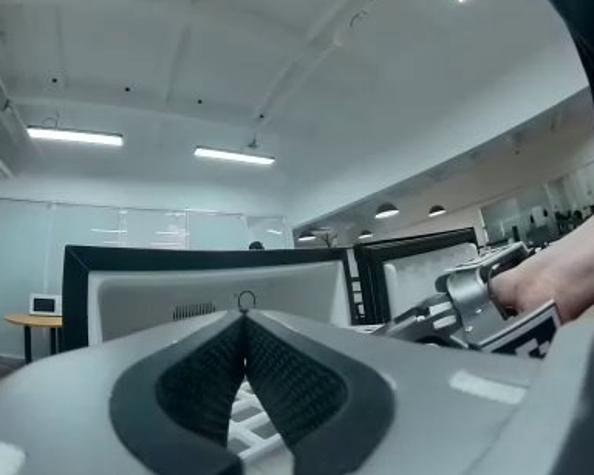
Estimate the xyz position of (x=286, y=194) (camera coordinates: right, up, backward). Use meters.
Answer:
(-0.241, 1.095, -5.855)

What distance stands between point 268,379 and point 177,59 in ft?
11.69

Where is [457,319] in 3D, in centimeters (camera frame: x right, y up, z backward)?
(13.5, -7.1, -18.2)

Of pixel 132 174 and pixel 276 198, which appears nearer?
pixel 132 174

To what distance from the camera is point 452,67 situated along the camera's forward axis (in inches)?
109.15

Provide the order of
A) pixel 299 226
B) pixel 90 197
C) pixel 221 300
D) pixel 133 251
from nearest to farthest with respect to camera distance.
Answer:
pixel 133 251 < pixel 221 300 < pixel 90 197 < pixel 299 226

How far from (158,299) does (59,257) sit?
4.03 m

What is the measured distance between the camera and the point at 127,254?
7.05 inches

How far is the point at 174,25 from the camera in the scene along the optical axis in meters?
1.77

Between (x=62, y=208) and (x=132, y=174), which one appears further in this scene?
(x=132, y=174)

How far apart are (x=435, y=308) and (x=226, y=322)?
189 mm

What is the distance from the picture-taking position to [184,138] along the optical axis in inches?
148.57

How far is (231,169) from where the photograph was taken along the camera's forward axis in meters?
4.92

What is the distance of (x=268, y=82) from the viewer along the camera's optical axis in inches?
122.43

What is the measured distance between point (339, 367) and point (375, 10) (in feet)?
11.63

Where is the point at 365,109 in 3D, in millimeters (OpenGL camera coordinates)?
(1375, 2364, -4004)

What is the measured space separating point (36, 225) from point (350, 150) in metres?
5.85

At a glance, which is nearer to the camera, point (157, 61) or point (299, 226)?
point (157, 61)

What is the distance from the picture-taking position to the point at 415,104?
342.0 centimetres

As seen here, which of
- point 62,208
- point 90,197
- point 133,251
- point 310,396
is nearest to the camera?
point 310,396

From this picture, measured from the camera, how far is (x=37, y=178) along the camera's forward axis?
2.44 metres

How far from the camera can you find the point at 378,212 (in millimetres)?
5406

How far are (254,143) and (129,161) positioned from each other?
8.860 feet
